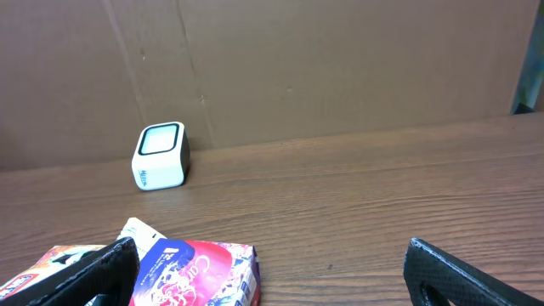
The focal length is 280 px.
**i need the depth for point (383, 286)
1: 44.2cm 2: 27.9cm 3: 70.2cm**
2: 27.9cm

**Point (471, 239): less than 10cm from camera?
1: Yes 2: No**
2: No

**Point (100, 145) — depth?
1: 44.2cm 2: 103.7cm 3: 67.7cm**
3: 67.7cm

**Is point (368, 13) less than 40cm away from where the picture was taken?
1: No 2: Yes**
1: No

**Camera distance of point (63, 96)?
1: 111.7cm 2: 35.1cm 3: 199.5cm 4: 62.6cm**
4: 62.6cm

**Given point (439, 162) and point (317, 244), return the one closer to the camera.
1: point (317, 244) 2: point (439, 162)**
1: point (317, 244)

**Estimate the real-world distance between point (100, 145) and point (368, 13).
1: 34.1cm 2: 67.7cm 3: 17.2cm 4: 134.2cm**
2: 67.7cm

